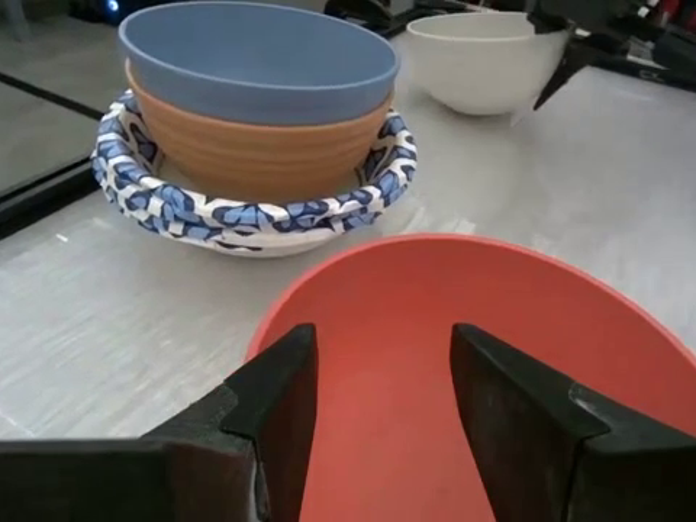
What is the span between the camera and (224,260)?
29.4 cm

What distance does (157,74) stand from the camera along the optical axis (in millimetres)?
216

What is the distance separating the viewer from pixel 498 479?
0.267 feet

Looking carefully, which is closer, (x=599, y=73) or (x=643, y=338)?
(x=643, y=338)

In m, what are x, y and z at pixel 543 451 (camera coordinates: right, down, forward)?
(0.028, 0.027, 0.067)

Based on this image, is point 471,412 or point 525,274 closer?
point 471,412

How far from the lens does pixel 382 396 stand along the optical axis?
21.3 cm

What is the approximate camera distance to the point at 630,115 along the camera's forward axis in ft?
1.734

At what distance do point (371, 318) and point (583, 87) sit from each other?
0.526m

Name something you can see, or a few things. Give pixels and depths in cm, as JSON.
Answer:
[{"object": "blue bowl", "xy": [257, 58], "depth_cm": 32.2}]

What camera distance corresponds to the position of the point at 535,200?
381mm

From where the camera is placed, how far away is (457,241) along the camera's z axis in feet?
0.691

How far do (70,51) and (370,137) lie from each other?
2.588 meters

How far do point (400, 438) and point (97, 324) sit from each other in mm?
169

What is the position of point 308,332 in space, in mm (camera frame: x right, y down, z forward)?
(-9, 15, 100)

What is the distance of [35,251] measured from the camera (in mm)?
280

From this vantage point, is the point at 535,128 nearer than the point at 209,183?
No

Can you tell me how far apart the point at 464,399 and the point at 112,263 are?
0.824 feet
